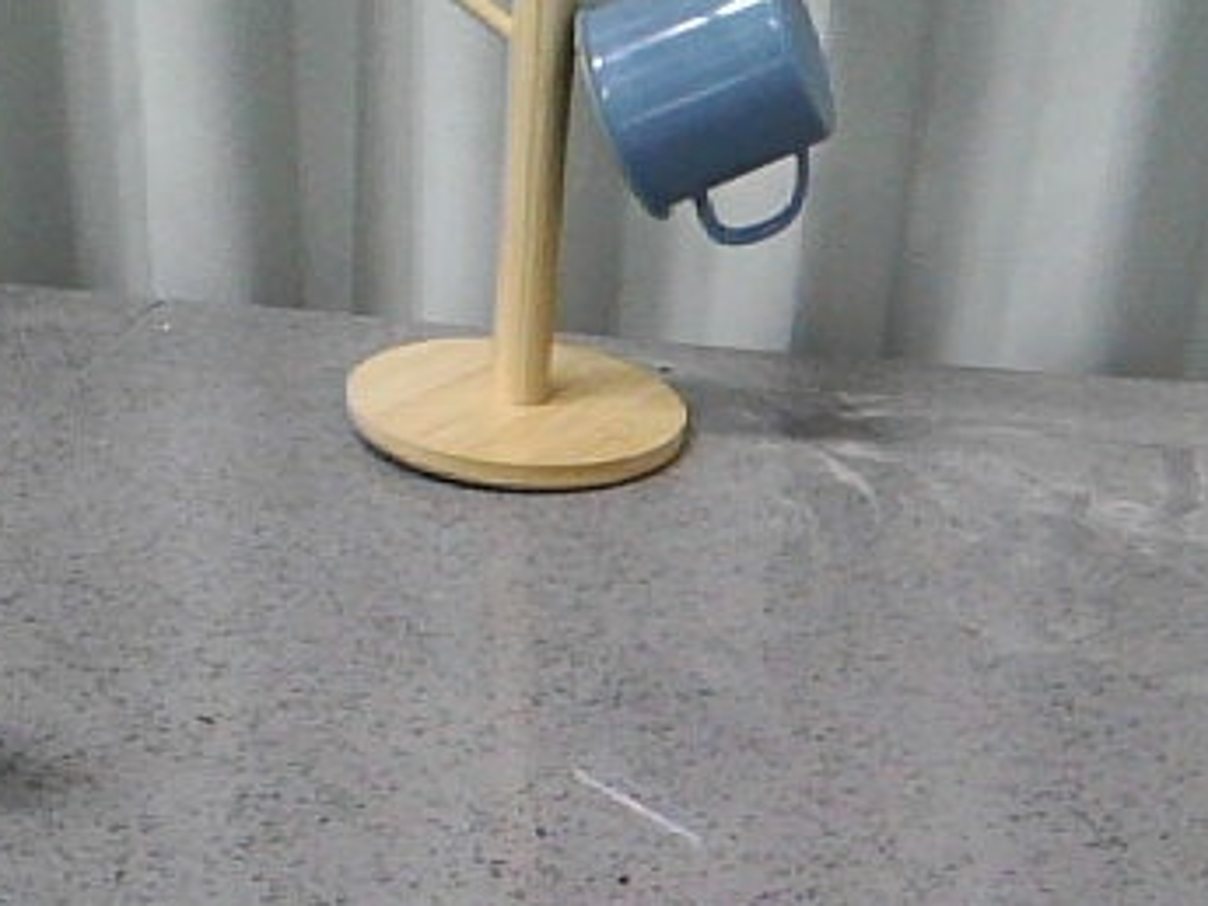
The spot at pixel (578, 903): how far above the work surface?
about 0.0 cm
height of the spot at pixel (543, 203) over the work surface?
about 8.6 cm
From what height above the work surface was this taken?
about 22.2 cm
